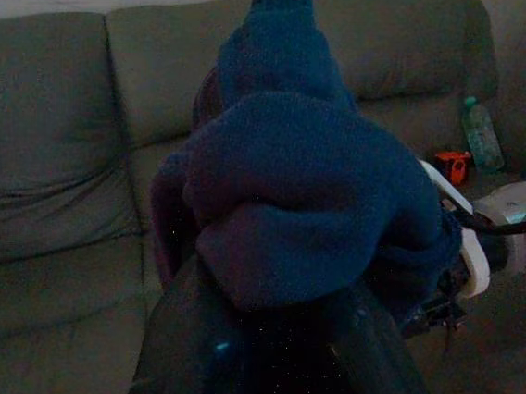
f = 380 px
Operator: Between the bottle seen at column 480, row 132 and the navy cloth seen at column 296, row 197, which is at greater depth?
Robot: bottle
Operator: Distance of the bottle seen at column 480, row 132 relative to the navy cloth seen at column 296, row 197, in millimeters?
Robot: 1313
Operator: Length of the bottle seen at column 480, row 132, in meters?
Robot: 0.235
